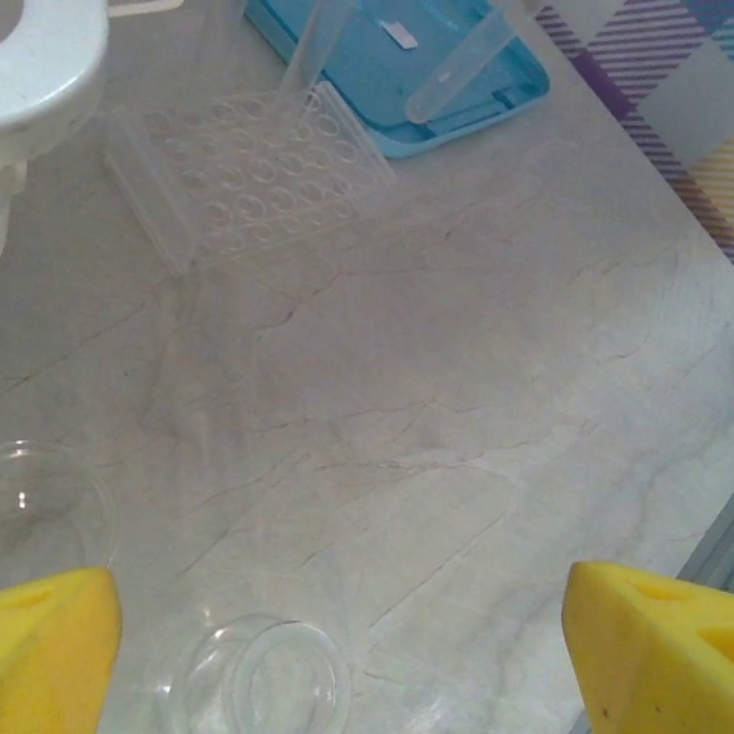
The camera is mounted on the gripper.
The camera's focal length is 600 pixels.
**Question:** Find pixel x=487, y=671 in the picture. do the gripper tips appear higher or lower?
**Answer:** higher

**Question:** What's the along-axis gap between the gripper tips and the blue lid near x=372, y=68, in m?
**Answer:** 0.406

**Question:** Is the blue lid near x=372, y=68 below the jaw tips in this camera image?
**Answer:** no

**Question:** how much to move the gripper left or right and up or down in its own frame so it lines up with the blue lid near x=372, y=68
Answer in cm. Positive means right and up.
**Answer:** (2.7, 7.8)

